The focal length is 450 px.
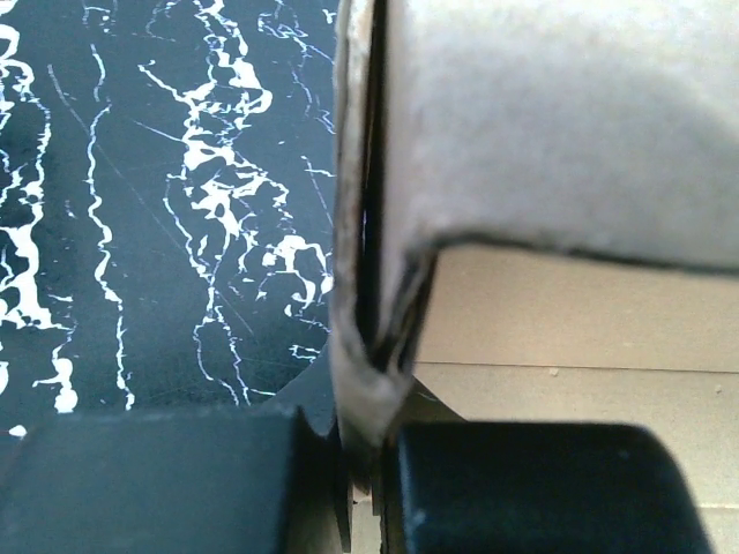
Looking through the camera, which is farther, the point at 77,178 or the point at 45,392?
the point at 77,178

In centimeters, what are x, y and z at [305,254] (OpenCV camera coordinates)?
(-3.4, -1.4, 23.4)

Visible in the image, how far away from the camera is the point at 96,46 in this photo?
293 mm

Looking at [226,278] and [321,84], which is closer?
[226,278]

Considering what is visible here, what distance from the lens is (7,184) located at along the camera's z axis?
24.1 centimetres

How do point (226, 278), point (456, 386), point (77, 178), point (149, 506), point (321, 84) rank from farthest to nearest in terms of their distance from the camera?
point (321, 84), point (77, 178), point (226, 278), point (456, 386), point (149, 506)

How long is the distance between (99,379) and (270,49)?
232 mm

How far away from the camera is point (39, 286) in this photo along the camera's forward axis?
0.710ft

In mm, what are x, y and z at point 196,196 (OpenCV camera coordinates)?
(-95, -46, 246)

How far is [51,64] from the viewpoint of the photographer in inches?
11.16

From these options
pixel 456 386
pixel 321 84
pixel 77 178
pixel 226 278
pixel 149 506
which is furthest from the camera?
pixel 321 84

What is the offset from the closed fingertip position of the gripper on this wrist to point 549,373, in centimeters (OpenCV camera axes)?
(8.1, 2.2, 5.1)

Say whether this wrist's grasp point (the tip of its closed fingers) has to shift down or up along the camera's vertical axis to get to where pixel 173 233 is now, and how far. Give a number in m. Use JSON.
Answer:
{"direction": "up", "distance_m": 0.044}

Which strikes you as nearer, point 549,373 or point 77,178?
point 549,373

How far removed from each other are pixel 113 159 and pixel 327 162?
121mm

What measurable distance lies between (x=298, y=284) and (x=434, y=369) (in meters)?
0.080

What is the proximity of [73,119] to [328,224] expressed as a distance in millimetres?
169

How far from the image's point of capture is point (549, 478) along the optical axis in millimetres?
31

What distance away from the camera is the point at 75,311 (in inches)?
8.36

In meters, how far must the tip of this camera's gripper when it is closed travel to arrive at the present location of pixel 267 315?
0.084

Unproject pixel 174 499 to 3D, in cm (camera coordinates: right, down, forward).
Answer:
(-1.3, 1.5, 3.0)

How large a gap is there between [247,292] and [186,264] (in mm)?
36

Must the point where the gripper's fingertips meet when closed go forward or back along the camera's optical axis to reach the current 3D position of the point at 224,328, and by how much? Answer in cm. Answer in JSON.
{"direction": "forward", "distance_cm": 6.4}

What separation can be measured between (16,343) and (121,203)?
0.276 ft

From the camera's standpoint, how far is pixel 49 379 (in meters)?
0.198

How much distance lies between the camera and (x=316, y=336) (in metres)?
0.215

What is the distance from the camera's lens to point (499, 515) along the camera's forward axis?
30mm
